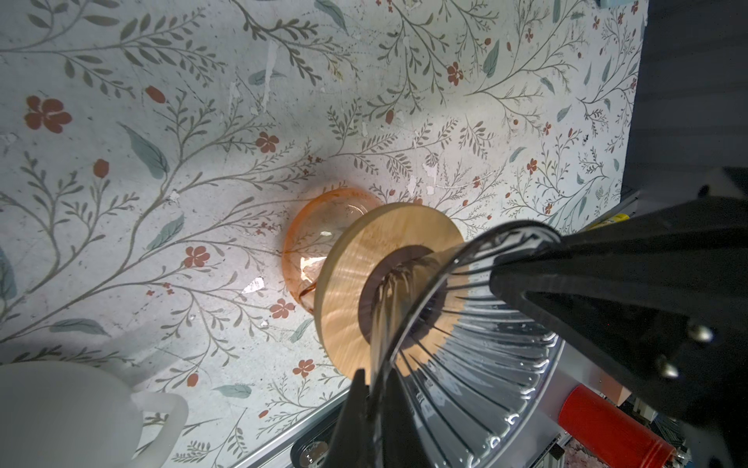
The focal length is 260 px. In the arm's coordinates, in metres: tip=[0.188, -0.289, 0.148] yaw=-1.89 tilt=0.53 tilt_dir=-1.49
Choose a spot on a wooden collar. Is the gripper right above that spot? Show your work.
Wooden collar: at (364, 263)
Where the gripper would land: (331, 325)
Error right in the picture: about 0.018 m
Error up in the picture: about 0.026 m
Picture right, in the arm's axes = (cos(yaw), sin(yaw)) = (cos(-1.89), sin(-1.89)) = (-0.314, -0.949)
Picture up, in the arm's axes = (-sin(yaw), cos(yaw)) = (0.949, -0.314)
Move = error right * picture right + error up * picture up = 0.018 * (-0.314, -0.949) + 0.026 * (0.949, -0.314) = (0.019, -0.025) m
Goal = tip + move = (0.188, -0.289) + (0.019, -0.025) = (0.207, -0.314) m
Distance to move = sqrt(0.019^2 + (-0.025)^2) = 0.031 m
Lined up (within 0.02 m)? 0.031 >= 0.02, so no
